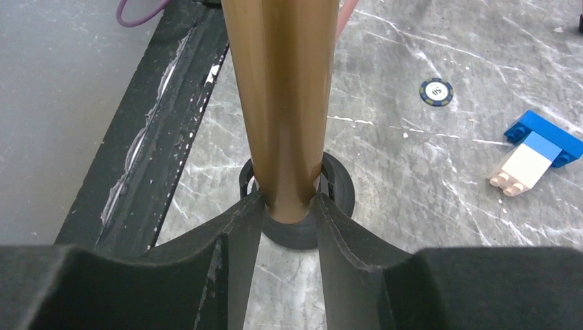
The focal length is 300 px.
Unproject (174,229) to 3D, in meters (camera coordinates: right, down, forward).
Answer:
(-0.139, 0.075, 0.338)

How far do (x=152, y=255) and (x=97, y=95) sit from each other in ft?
1.42

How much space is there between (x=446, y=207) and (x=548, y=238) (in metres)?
0.10

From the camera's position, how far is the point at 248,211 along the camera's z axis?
0.12m

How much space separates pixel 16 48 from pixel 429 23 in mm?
621

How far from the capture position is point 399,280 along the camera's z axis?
38mm

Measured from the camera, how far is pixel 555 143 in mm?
301

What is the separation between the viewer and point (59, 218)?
1.152ft

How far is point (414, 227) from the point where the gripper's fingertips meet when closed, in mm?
217

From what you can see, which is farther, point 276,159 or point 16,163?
point 16,163

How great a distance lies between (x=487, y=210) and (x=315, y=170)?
0.27 m

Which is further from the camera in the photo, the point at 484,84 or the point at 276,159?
the point at 484,84

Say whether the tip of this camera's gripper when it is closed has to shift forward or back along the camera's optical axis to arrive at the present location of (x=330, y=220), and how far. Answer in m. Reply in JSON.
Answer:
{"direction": "back", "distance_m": 0.042}

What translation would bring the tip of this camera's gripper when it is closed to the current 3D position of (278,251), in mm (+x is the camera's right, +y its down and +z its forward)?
(-14, 75, 171)

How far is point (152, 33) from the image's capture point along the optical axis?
17.44 inches

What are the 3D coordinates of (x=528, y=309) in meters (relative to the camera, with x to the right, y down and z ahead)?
(0.023, 0.015, 0.030)

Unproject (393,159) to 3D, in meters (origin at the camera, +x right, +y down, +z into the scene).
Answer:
(0.112, -0.004, 0.345)

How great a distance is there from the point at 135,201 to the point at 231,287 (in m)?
0.31

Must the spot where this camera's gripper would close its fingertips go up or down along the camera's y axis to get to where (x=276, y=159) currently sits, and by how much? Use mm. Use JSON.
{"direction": "up", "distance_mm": 20}

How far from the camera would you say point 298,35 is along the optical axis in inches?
3.10

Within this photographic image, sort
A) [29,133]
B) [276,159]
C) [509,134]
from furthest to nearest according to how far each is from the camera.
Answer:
[29,133]
[509,134]
[276,159]

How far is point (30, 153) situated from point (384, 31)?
503 mm

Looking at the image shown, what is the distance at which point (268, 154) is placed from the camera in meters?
0.12

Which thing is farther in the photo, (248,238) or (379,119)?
(379,119)

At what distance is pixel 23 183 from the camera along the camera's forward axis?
1.226ft

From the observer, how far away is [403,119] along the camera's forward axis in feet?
1.19

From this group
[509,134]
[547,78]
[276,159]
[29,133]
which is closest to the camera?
[276,159]
